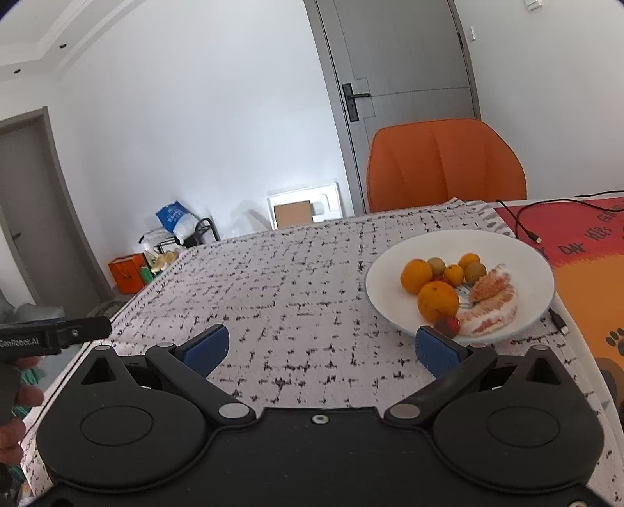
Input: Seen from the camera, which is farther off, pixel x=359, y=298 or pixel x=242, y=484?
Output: pixel x=359, y=298
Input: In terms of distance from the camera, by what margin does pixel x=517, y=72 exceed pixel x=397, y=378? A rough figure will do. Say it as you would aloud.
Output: sixty centimetres
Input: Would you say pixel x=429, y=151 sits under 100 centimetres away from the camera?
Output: yes
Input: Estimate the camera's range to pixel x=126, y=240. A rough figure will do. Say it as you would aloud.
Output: two hundred seventeen centimetres
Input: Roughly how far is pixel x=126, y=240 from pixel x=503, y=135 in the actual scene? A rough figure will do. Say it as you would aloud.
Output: two hundred eighty-six centimetres
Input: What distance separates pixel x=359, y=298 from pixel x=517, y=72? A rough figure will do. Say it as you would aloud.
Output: one hundred twenty-three centimetres
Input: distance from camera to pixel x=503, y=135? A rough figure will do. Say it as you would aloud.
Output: one hundred sixteen centimetres
